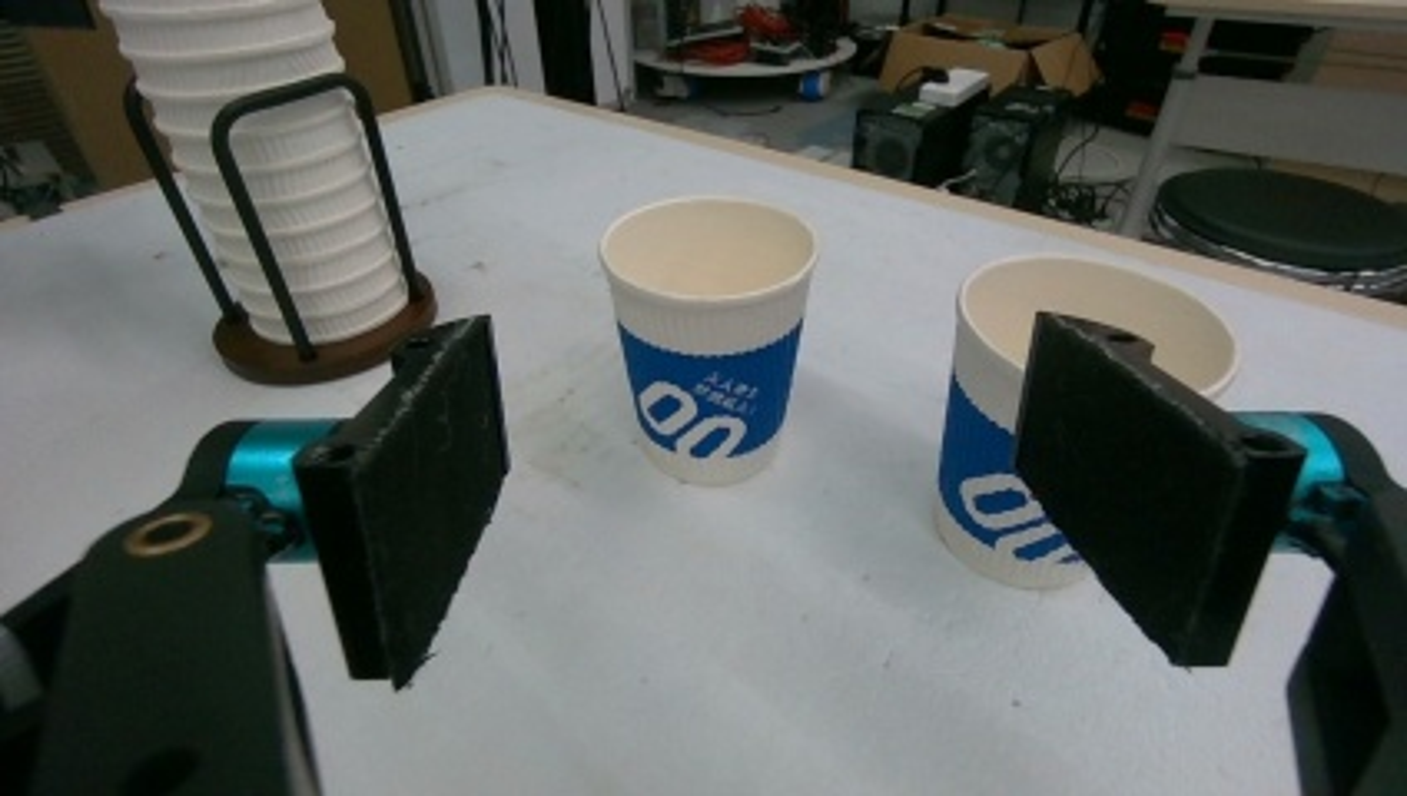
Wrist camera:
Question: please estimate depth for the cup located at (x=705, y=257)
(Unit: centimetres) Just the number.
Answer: 28.5

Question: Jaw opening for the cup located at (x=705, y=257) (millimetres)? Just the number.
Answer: 61

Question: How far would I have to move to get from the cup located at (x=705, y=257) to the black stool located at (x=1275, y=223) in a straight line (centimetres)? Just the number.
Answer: 99.6

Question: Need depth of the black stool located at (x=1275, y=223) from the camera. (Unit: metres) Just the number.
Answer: 0.927

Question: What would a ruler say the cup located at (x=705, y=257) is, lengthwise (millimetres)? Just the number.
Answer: 110

